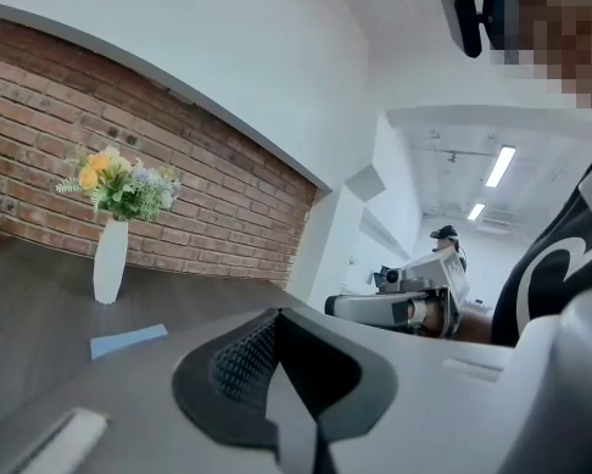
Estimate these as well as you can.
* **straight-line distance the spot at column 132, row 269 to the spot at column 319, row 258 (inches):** 35
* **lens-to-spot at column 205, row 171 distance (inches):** 25
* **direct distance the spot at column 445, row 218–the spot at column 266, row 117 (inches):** 170
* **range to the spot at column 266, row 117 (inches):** 25
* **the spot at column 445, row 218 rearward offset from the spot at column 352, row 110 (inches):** 93
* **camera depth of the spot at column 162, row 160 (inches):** 20
